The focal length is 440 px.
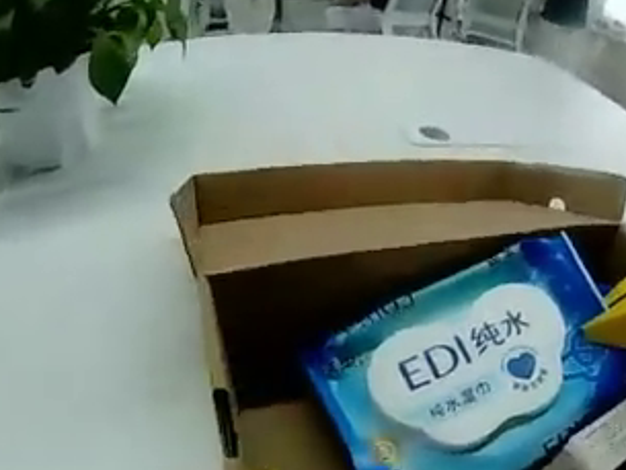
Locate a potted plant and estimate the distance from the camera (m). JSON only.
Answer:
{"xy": [50, 21], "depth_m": 0.317}

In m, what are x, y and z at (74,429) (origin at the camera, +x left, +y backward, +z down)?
(0.147, -0.216, 0.115)

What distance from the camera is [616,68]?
3.477 meters

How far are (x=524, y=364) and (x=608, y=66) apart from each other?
4.852 m

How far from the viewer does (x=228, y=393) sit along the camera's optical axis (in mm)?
155

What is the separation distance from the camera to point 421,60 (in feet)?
2.788

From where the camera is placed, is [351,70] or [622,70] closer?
[351,70]

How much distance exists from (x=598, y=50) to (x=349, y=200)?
4756mm

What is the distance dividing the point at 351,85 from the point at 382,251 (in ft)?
1.715

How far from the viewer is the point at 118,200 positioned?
400 mm

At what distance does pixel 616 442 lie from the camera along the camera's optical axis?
0.156 meters

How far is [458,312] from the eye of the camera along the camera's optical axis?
0.220 m

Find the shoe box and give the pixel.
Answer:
[397, 237]

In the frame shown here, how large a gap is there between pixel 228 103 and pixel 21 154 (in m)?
0.294

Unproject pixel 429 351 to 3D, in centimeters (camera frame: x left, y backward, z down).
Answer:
(-5.9, -20.8, 5.9)

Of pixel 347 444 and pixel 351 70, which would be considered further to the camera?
pixel 351 70

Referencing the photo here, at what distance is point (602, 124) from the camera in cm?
71.1

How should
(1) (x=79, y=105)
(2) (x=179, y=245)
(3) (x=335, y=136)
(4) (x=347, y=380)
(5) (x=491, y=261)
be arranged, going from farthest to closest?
1. (3) (x=335, y=136)
2. (1) (x=79, y=105)
3. (2) (x=179, y=245)
4. (5) (x=491, y=261)
5. (4) (x=347, y=380)

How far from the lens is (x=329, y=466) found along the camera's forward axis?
210 mm

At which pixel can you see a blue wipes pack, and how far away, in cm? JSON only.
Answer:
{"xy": [491, 370], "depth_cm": 19.4}
